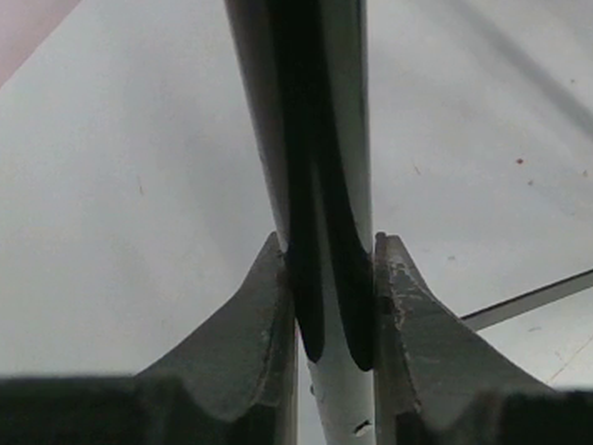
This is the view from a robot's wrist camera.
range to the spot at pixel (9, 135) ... 21 inches
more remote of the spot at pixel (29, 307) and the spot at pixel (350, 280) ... the spot at pixel (29, 307)
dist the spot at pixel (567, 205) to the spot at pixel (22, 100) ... 16 inches
